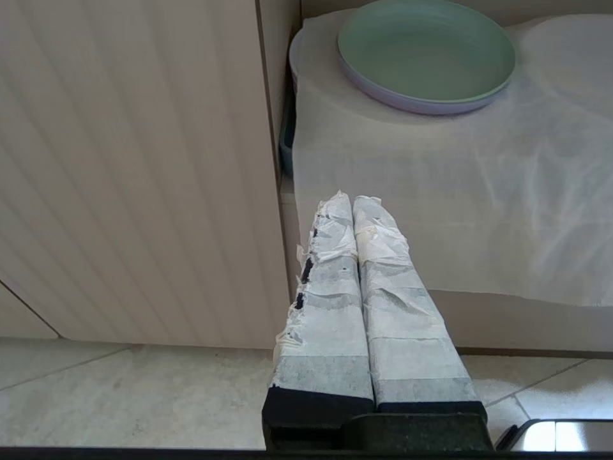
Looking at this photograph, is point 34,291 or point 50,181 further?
point 34,291

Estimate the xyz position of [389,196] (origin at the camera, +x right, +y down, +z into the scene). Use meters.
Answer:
(0.085, -0.035, 0.431)

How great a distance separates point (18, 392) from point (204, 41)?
75.6cm

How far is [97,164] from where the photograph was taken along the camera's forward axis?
0.396 m

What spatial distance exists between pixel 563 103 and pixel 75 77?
46.0 cm

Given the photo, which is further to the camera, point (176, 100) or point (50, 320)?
point (50, 320)

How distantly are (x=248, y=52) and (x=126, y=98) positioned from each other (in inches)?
4.37

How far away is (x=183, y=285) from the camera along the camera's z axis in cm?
55.8

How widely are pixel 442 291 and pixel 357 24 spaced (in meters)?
0.344

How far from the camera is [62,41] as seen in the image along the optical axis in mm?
304

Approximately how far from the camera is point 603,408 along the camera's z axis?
2.253 ft

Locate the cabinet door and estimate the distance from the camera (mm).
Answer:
[99,159], 390 mm

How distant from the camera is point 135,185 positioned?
0.415 m

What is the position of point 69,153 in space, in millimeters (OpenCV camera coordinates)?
(-218, -70, 389)

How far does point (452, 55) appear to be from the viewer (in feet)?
1.606

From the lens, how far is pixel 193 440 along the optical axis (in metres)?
0.685

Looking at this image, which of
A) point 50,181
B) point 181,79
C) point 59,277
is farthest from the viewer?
point 59,277

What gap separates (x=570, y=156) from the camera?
0.407m
